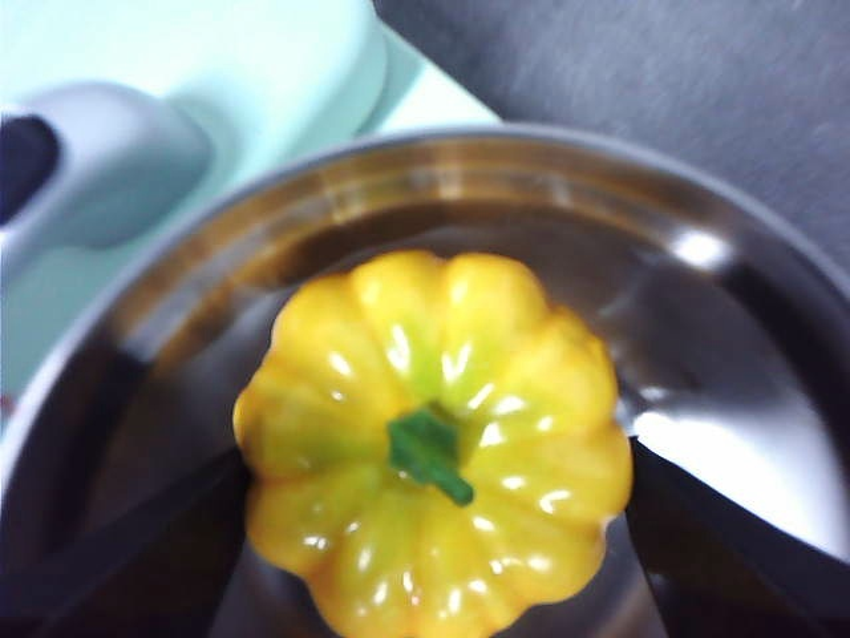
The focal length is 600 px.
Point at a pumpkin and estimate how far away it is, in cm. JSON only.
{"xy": [433, 444], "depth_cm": 10.1}
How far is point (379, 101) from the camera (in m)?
0.179
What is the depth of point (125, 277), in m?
0.096
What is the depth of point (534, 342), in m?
0.109
